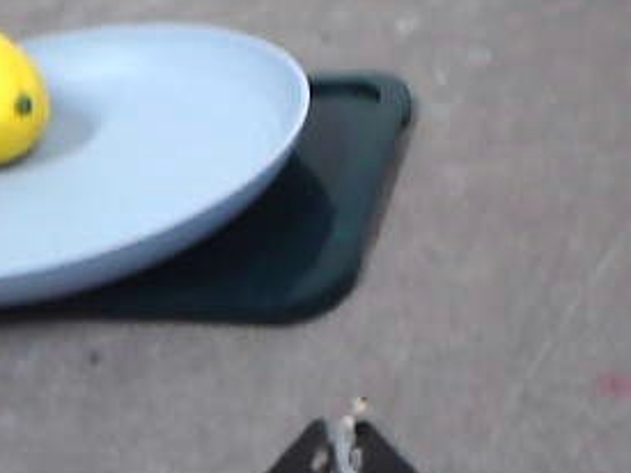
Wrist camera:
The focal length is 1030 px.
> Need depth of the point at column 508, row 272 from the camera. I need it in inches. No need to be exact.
In camera coordinates, the point at column 508, row 272 has a depth of 13 inches.
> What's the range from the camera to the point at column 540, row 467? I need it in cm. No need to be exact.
Along the camera's viewing axis, the point at column 540, row 467 is 27 centimeters out.
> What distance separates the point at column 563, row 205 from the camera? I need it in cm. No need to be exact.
The camera is separated from the point at column 563, row 205 by 36 centimeters.
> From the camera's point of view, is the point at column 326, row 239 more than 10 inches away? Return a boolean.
True
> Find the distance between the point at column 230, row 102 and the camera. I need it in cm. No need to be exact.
The point at column 230, row 102 appears at a camera distance of 43 centimeters.
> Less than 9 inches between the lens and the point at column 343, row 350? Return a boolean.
False
